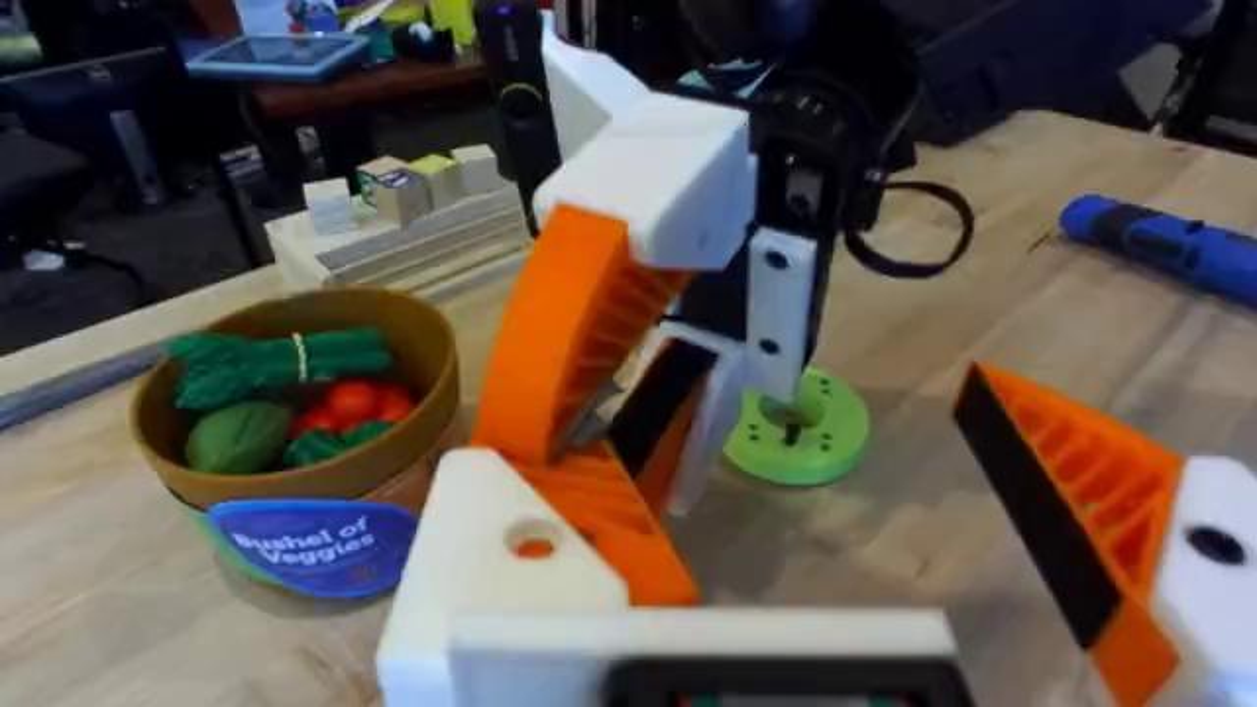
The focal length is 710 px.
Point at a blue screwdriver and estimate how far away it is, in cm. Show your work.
Pixel: (1159, 242)
Endpoints: (1154, 272), (1174, 215)
Size in the image = sqrt((1174 - 1154)^2 + (272 - 215)^2) = 60 px
Physical size ≈ 4.5 cm
Distance = focal length * physical size / size in the image = 710 * 4.5 / 60 = 53.2 cm
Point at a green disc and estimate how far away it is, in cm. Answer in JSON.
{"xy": [796, 421], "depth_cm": 40.8}
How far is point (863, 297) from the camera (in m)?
0.54
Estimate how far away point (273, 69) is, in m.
1.36
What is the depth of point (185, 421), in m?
0.33
